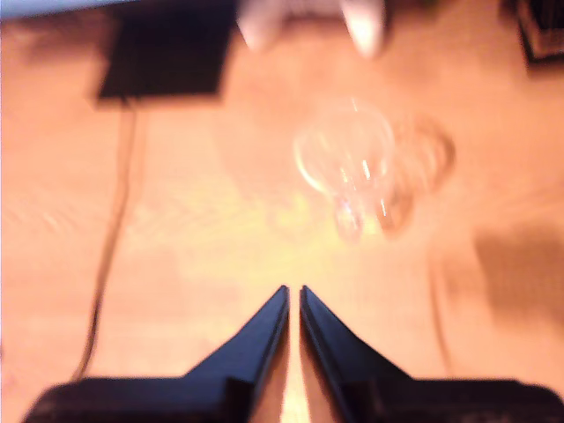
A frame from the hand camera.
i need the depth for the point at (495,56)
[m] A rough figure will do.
0.36
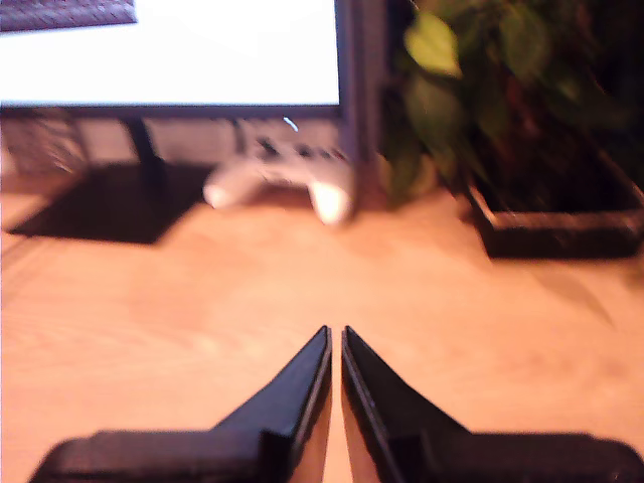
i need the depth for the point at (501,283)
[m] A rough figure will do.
0.34
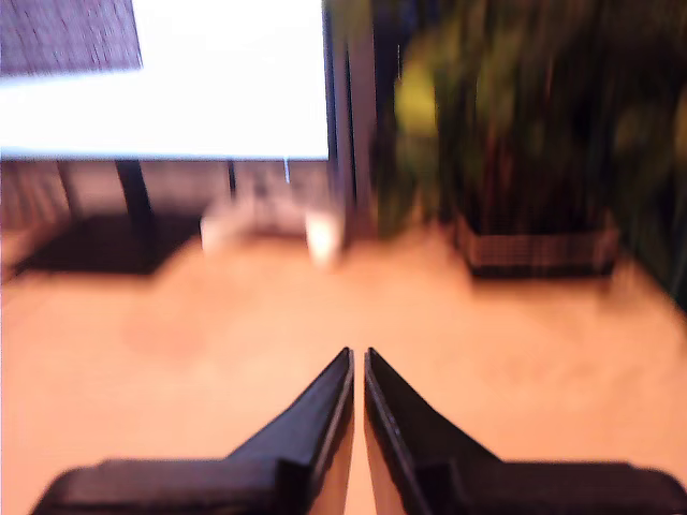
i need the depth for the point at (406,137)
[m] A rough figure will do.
0.45
